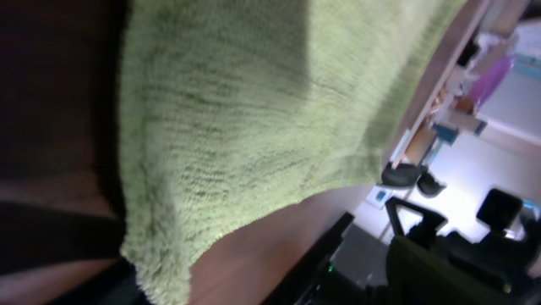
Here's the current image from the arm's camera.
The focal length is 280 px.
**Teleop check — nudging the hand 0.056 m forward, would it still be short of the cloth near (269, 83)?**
No

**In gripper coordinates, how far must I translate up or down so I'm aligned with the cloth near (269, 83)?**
0.051 m up

